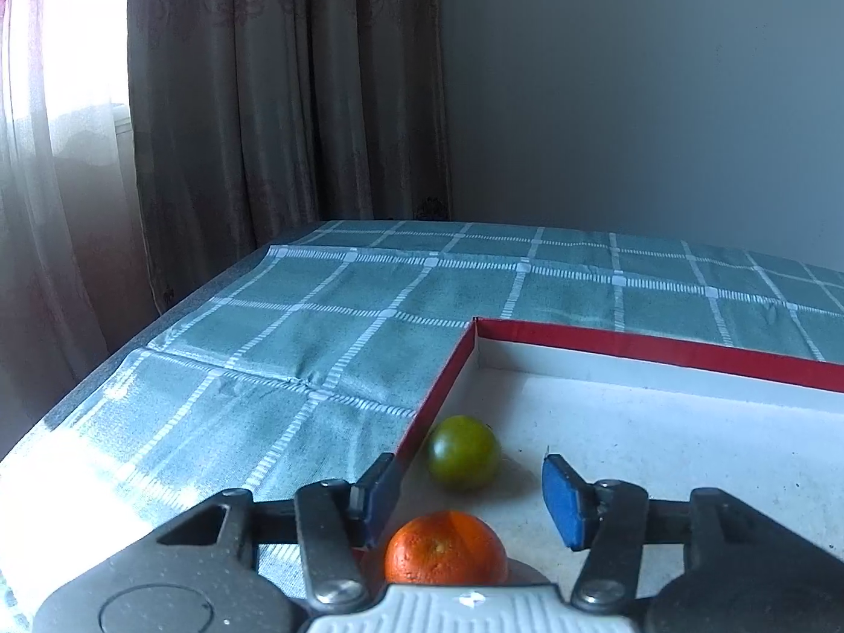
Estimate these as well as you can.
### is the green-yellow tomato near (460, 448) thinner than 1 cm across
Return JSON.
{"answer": false}

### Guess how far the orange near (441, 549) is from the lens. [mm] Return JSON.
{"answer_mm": 144}

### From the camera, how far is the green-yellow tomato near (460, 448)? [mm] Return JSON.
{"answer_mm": 191}

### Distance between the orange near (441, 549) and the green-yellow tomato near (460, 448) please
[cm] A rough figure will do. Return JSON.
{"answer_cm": 5}

